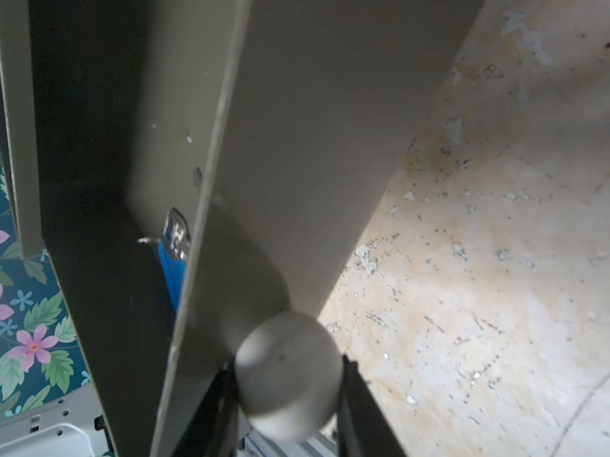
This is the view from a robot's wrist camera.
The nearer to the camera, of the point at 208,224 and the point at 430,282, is the point at 208,224.
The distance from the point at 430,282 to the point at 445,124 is 87 mm.
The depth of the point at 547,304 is 172 mm.
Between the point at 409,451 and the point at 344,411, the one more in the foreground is the point at 344,411.
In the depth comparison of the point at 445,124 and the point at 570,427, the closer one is the point at 570,427.
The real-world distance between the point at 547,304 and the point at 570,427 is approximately 50 mm.
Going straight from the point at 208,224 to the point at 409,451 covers 239 mm.
